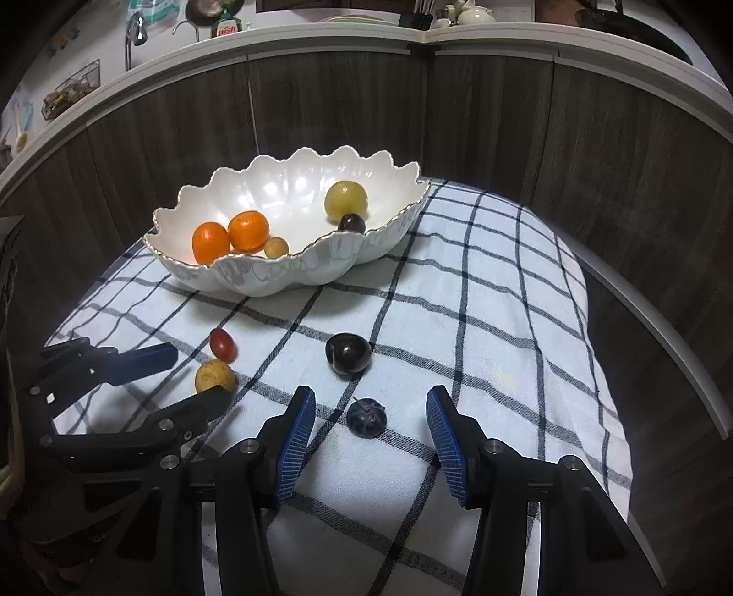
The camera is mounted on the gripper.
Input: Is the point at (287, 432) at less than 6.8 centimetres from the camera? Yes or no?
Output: no
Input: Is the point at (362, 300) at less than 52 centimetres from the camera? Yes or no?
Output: yes
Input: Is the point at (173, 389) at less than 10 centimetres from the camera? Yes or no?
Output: no
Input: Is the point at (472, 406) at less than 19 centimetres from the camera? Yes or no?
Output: yes
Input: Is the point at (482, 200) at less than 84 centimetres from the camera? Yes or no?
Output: yes
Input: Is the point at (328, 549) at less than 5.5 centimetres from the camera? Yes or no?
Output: no
